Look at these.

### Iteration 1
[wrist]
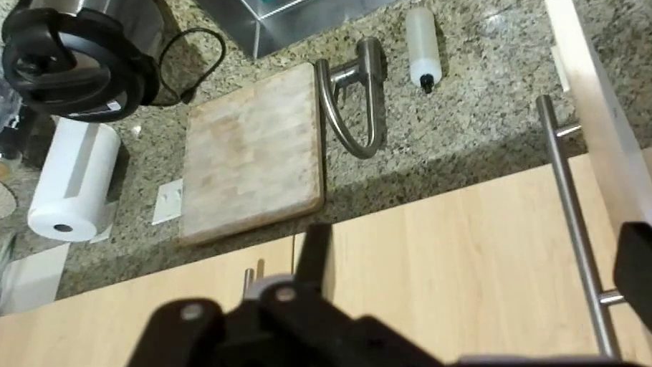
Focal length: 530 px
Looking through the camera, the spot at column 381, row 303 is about sixty centimetres away.
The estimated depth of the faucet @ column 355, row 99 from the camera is one hundred twenty centimetres.

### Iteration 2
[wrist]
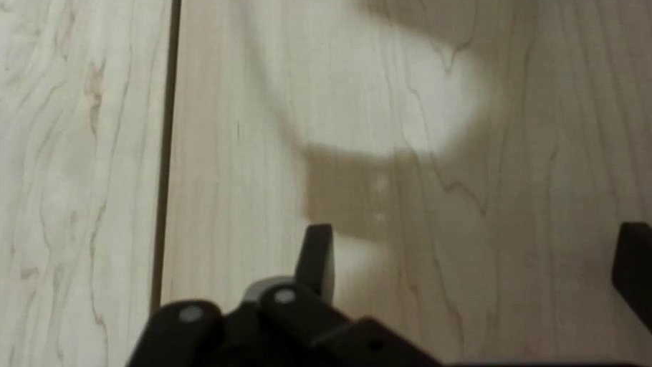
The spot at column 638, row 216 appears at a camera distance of seventeen centimetres.
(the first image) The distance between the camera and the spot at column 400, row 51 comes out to one hundred twenty centimetres.
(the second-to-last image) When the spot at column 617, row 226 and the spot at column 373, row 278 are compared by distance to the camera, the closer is the spot at column 617, row 226.
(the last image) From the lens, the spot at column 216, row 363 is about eleven centimetres away.
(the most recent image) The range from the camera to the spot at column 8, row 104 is thirty centimetres.
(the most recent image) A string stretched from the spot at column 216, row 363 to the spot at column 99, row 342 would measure eighteen centimetres.
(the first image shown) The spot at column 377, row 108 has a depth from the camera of one hundred fourteen centimetres.
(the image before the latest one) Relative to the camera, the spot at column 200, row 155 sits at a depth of one hundred thirty centimetres.
